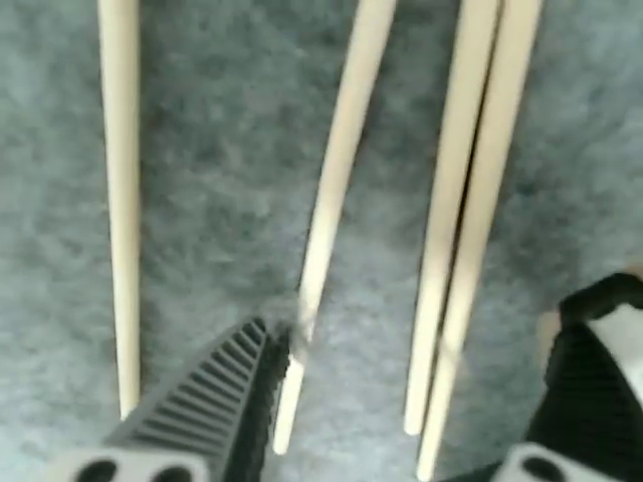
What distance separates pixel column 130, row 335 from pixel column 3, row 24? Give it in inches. My estimate is 3.1 inches.
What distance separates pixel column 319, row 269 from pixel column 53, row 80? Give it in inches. My estimate is 2.7 inches.
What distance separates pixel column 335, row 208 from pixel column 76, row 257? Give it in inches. My estimate is 2.6 inches.
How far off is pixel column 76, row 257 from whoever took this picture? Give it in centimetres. Maybe 11.3 centimetres.
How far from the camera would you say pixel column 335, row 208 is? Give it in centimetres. Its depth is about 10.0 centimetres.
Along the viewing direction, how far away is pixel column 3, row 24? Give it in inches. It's roughly 3.2 inches from the lens.
